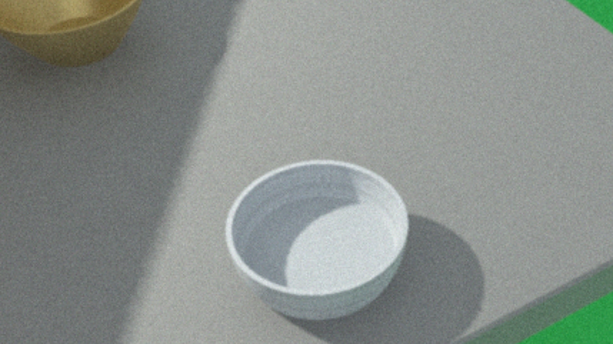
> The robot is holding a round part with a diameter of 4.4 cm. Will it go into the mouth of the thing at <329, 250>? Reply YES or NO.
YES
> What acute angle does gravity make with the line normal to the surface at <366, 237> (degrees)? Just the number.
0
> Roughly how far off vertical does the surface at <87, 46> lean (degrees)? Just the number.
31
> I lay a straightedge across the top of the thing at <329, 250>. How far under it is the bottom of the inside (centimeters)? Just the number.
2.0
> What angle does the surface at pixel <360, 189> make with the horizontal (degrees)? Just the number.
79
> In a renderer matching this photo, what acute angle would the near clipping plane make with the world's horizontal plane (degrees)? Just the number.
46
